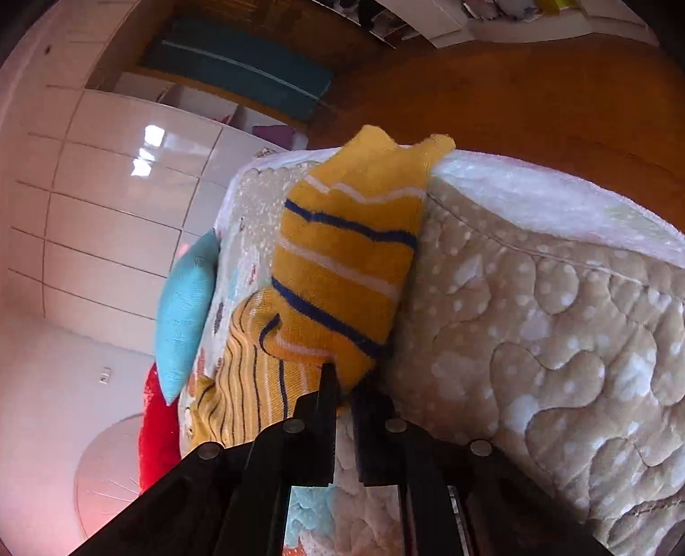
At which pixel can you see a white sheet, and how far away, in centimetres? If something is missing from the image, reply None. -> 546,193, 7.5 centimeters
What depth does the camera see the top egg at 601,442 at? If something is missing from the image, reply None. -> None
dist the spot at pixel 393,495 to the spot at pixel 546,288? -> roughly 9.3 centimeters
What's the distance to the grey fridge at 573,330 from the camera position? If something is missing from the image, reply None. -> None
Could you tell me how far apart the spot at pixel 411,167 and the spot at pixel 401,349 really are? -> roughly 8.3 centimeters
